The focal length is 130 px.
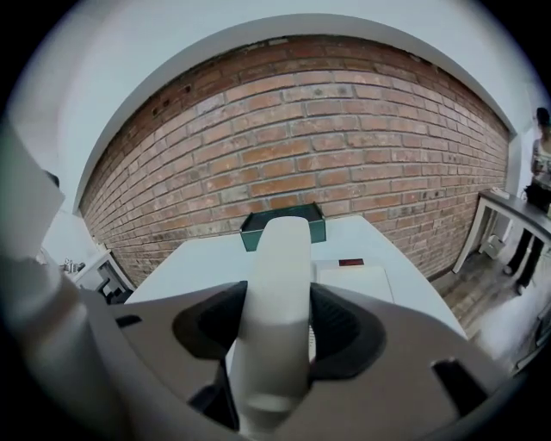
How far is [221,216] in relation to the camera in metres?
0.513

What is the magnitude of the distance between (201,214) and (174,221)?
19.0cm

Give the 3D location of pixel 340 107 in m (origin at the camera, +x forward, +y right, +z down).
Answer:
(0.321, 0.207, -0.372)

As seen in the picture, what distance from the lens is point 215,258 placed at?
403mm

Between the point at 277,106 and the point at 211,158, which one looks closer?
the point at 277,106

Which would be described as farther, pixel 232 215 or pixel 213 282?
pixel 232 215

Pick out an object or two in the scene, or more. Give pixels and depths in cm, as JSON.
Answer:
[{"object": "handset", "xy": [277, 259], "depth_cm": 9.6}]

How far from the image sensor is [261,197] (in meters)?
0.469

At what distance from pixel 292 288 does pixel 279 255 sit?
2.7 cm

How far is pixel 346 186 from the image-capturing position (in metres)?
0.428

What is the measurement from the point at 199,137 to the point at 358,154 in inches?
22.63

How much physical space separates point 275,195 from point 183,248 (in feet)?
1.559

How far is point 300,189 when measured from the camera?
17.56 inches

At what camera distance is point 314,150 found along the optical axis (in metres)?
0.390

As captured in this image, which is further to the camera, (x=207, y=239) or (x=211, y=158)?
(x=207, y=239)

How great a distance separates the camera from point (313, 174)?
42.2 centimetres

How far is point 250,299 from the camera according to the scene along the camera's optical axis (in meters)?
0.083

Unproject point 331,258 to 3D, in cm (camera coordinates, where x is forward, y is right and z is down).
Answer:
(29.9, 13.4, 9.4)
